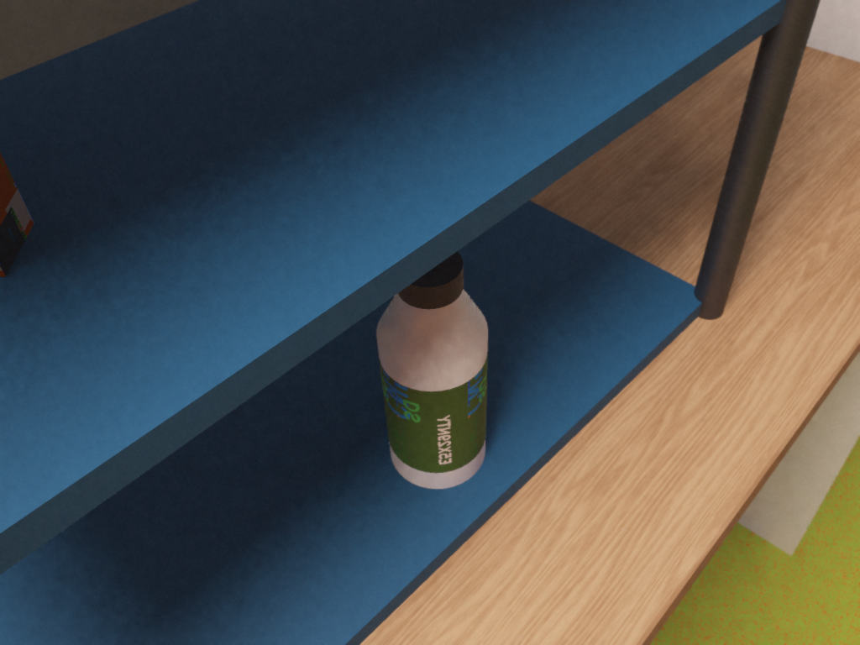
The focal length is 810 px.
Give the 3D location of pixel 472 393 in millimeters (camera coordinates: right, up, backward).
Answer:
(20, -34, -389)

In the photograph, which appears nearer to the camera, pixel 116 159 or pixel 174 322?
pixel 174 322

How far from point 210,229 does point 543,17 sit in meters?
0.196

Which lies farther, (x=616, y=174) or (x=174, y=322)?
(x=616, y=174)

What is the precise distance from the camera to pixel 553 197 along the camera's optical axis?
0.630 metres

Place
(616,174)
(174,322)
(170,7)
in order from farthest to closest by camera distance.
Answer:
(170,7) > (616,174) > (174,322)

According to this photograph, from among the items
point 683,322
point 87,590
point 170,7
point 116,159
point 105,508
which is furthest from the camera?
point 170,7

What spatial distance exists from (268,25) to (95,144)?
110mm

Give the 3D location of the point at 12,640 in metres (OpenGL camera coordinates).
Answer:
(-0.197, -0.150, -0.384)

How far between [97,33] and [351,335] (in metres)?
0.608

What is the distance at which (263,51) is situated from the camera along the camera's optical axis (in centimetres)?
36.1

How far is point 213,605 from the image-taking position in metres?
0.393

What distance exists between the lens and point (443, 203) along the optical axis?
279 mm

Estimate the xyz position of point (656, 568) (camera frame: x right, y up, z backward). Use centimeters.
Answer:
(11.4, -12.4, -41.2)

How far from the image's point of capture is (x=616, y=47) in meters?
0.352

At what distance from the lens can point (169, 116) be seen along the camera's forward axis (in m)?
0.326

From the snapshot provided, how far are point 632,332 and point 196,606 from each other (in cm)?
29.6

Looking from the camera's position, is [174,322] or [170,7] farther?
[170,7]

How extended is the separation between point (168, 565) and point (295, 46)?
0.259 meters

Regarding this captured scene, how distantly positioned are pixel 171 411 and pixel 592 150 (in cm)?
18.8

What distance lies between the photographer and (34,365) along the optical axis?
0.233 m

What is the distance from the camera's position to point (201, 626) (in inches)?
15.16

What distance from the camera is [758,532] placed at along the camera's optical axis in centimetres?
123.6
